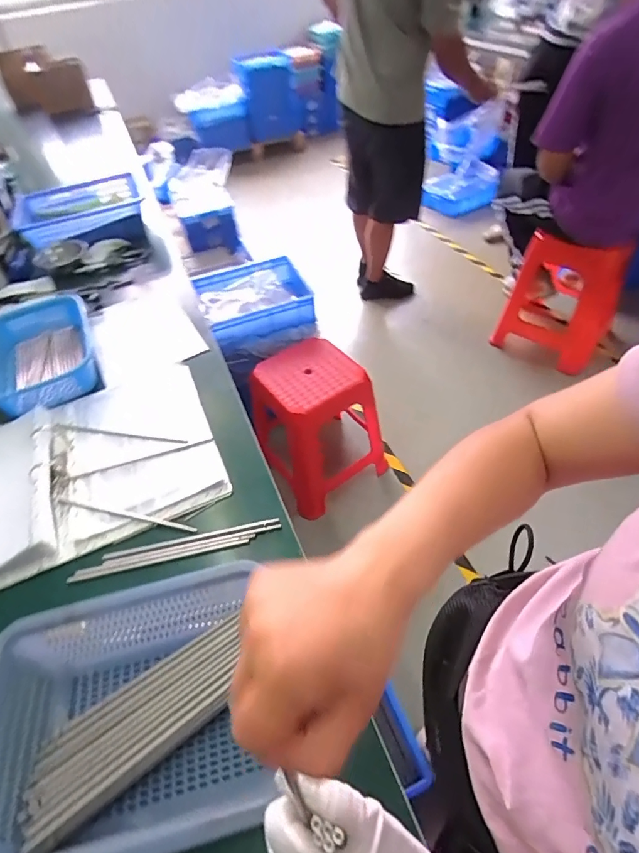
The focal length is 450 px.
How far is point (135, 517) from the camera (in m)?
0.670
